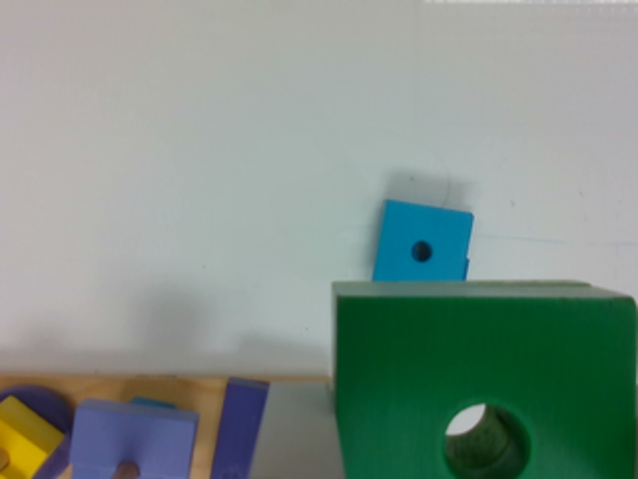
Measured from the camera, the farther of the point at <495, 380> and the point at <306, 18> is the point at <306, 18>.
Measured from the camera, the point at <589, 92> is 49 centimeters away.
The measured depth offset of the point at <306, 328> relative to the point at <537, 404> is 38 centimeters.
